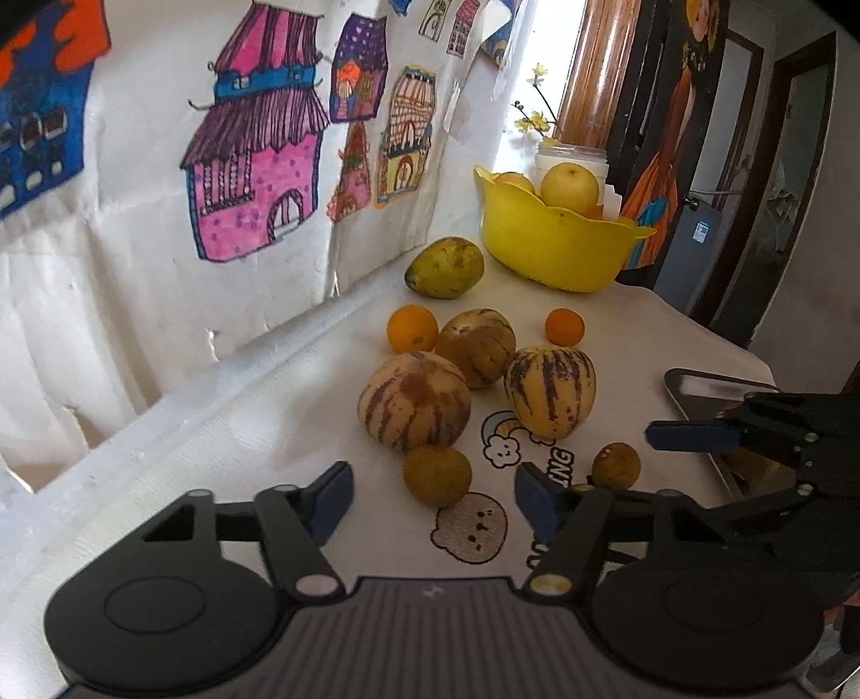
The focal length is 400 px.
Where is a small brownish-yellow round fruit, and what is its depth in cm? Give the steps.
Position in the image: (437, 474)
Endpoints: (403, 477), (471, 477)
Size in pixels = 471 − 403 = 68 px
Physical size ≈ 2.9 cm
Depth = focal length × physical size / size in pixels = 400 × 2.9 / 68 = 17.1 cm
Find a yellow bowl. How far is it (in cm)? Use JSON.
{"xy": [553, 246], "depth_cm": 36.9}
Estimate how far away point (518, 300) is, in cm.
37.5
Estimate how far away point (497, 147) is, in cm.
44.4
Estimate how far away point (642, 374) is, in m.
0.315
